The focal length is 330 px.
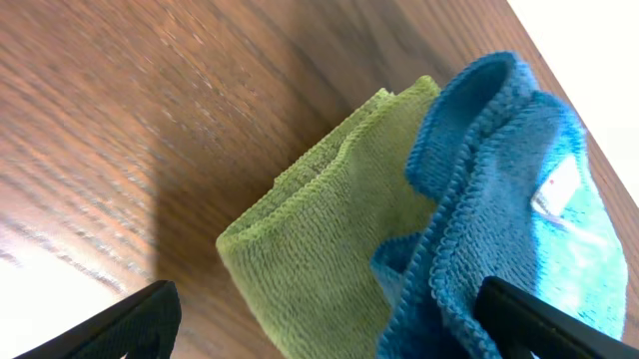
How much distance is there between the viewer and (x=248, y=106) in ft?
0.459

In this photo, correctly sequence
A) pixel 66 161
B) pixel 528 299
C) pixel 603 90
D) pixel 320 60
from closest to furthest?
pixel 528 299 → pixel 66 161 → pixel 320 60 → pixel 603 90

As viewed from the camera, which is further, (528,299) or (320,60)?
(320,60)

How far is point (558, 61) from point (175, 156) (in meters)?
0.256

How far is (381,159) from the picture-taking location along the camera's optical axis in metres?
0.134

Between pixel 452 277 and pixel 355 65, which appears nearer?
pixel 452 277

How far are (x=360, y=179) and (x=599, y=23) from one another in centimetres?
23.0

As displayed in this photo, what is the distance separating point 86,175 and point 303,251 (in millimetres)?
83

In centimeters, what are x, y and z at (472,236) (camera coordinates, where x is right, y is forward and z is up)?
(4.2, 9.1, -1.6)

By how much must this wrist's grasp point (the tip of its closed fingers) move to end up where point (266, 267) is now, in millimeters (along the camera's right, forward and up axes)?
(-19, 19, 3)

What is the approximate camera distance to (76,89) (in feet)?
0.379

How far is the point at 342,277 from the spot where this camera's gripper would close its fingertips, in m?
0.029

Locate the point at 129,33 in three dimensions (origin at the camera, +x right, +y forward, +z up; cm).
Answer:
(-7.3, 12.2, 5.6)

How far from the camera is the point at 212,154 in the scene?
0.439 ft

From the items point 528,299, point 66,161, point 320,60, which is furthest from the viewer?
point 320,60

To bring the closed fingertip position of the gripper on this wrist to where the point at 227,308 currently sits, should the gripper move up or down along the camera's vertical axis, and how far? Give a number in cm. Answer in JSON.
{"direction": "down", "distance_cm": 2.0}

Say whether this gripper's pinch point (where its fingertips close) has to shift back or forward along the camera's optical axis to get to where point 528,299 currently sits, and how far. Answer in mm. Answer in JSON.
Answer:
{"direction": "back", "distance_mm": 21}

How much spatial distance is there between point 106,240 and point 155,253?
0.017 metres

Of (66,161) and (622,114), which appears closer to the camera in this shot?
(66,161)

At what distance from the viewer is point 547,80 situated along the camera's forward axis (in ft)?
0.732

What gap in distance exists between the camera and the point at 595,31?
0.227 m

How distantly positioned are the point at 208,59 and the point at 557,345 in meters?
0.142

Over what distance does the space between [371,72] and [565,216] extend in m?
0.105

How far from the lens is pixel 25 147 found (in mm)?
110

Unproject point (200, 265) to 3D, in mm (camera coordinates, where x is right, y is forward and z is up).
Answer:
(-50, 131, -35)

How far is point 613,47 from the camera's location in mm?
231

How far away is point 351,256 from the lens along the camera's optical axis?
12.5 cm
